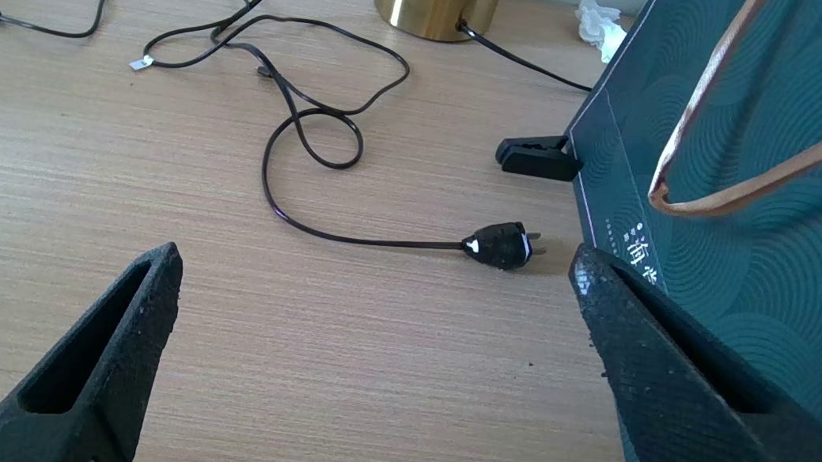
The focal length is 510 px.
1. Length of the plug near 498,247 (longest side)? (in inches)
Approximately 2.0in.
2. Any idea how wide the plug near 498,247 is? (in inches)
roughly 1.3in
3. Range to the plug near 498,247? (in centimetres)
About 36.6cm from the camera.
